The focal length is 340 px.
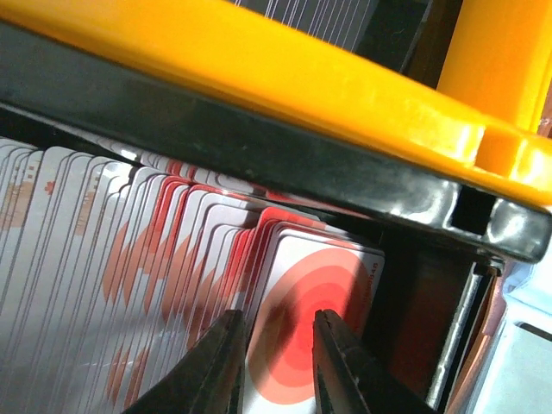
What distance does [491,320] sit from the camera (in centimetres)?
14.3

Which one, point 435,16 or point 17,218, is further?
point 435,16

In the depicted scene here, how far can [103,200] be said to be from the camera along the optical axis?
0.081 metres

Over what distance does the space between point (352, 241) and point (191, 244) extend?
4.8 centimetres

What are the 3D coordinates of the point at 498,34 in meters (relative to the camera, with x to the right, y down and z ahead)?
(0.071, -0.055, 0.105)

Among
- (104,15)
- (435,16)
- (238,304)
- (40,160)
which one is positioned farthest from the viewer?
(435,16)

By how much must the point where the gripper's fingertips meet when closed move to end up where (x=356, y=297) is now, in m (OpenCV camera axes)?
(0.025, -0.006, 0.012)

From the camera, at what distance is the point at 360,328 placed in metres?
0.111

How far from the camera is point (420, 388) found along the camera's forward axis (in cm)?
10.3

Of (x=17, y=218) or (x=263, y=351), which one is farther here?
(x=263, y=351)

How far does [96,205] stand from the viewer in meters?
0.080

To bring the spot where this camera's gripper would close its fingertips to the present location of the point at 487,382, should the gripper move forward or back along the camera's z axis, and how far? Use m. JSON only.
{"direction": "forward", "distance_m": 0.044}

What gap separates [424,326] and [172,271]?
0.261ft

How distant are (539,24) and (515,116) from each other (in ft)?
0.090

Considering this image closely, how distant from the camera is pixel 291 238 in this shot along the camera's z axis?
0.093 metres

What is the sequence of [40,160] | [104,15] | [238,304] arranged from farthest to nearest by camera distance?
[238,304]
[40,160]
[104,15]

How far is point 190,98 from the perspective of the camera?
0.045 meters

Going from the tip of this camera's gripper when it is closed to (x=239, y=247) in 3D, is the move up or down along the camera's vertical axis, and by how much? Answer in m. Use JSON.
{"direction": "up", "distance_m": 0.024}

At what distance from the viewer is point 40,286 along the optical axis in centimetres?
8.1

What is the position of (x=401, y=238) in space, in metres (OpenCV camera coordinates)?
(0.042, 0.010, 0.109)

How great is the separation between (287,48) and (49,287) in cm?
7.9

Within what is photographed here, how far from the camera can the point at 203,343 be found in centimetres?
7.2

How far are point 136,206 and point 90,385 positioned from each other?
0.170ft

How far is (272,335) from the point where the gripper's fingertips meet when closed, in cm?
0.4

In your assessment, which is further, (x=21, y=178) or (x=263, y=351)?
(x=263, y=351)

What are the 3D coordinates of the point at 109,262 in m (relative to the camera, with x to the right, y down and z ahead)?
(-0.041, 0.014, 0.084)

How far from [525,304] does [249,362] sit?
0.123 metres
